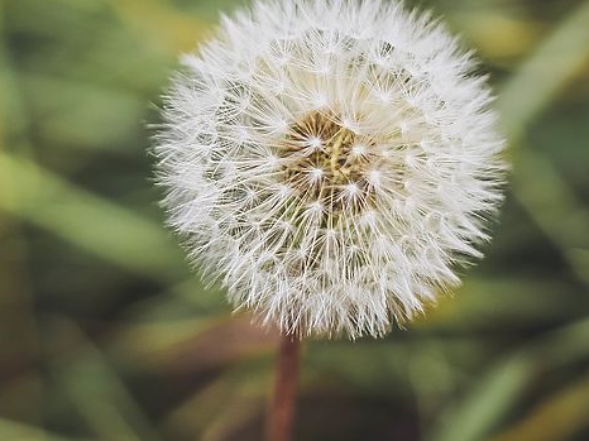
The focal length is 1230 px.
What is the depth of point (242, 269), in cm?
15.1
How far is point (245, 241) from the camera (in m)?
0.154
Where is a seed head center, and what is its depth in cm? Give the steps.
Location: (325, 161)
Edge pixels: (298, 120), (353, 204)
Size in pixels = √((353 - 298)² + (204 - 120)²) = 100 px
Physical size ≈ 1.3 cm
Distance = focal length · physical size / size in pixels = 1230 · 1.3 / 100 = 16.0 cm
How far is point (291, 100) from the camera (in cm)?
15.9
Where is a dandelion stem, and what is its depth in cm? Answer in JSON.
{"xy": [282, 411], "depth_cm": 16.2}
